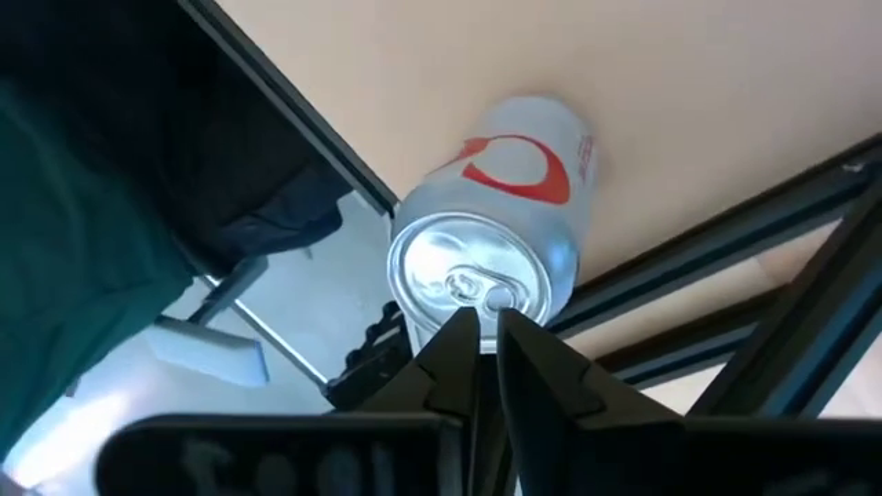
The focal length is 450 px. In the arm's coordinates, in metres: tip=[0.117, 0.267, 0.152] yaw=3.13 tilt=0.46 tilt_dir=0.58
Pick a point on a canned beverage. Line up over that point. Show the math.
Canned beverage: pixel (491, 219)
Where the gripper would land: (514, 279)
Error right in the picture ≈ -0.007 m
Error up in the picture ≈ 0.017 m
Picture right, in the arm's axes = (cos(yaw), sin(yaw)) = (cos(3.13), sin(3.13)) = (-1.000, 0.012)
Picture up, in the arm's axes = (-sin(yaw), cos(yaw)) = (-0.012, -1.000)
Move = error right · picture right + error up · picture up = -0.007 · (-1.000, 0.012) + 0.017 · (-0.012, -1.000) = (0.007, -0.017) m
Target = tip + move = (0.117, 0.267) + (0.007, -0.017) = (0.124, 0.250) m
Length of the move = √(0.007² + (-0.017)²) = 0.018 m
Already lined up (within 0.02 m)? 0.018 < 0.02, so yes
